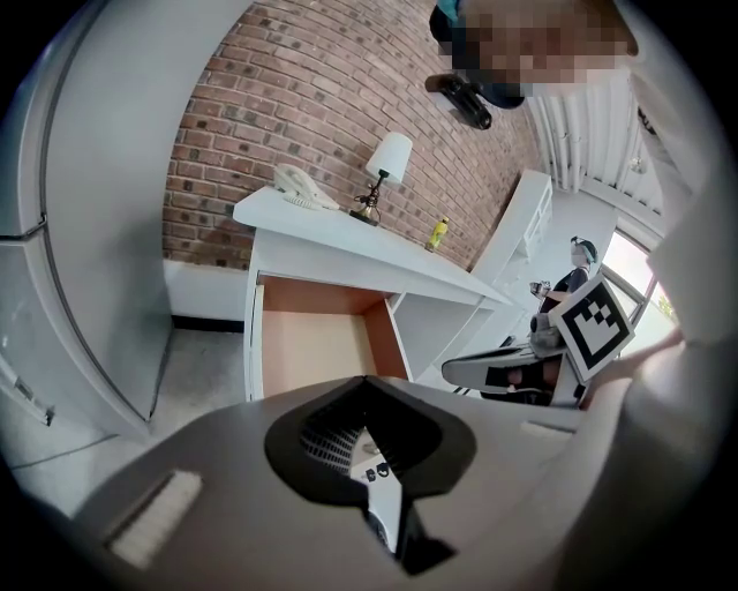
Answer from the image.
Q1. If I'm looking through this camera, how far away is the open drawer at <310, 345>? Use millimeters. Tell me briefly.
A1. The camera is 367 mm from the open drawer at <310, 345>.

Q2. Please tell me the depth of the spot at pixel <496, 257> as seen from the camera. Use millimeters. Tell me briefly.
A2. Estimated at 1445 mm.

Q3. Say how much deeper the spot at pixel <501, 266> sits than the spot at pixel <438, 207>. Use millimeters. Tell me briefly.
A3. I'd say 368 mm.

